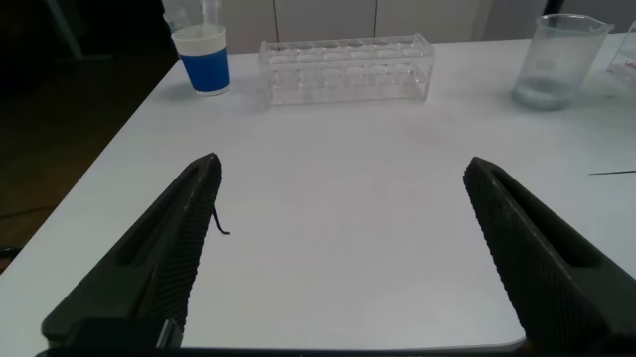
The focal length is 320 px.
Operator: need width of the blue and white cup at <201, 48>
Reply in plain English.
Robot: The blue and white cup at <201, 48> is approximately 6.5 centimeters in width.
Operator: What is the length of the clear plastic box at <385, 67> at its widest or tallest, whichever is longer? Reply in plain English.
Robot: Along its longest axis, the clear plastic box at <385, 67> measures 23.8 centimeters.
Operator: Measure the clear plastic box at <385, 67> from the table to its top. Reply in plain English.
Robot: The clear plastic box at <385, 67> stands 7.2 centimeters high.
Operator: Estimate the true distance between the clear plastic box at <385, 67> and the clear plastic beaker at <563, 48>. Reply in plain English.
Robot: The segment joining the clear plastic box at <385, 67> and the clear plastic beaker at <563, 48> has a length of 21.1 centimeters.
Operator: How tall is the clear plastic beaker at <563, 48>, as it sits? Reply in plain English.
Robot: In this pose, the height of the clear plastic beaker at <563, 48> is 10.2 centimeters.
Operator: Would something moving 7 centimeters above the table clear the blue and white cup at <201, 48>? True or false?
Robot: false
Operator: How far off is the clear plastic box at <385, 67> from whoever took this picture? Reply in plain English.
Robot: Relative to the camera, the clear plastic box at <385, 67> sits at a depth of 45.3 centimeters.
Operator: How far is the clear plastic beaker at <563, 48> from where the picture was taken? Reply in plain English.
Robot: The distance from the camera to the clear plastic beaker at <563, 48> is 38.0 centimeters.
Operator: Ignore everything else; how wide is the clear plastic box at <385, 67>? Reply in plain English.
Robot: The clear plastic box at <385, 67> is roughly 9.5 centimeters across.
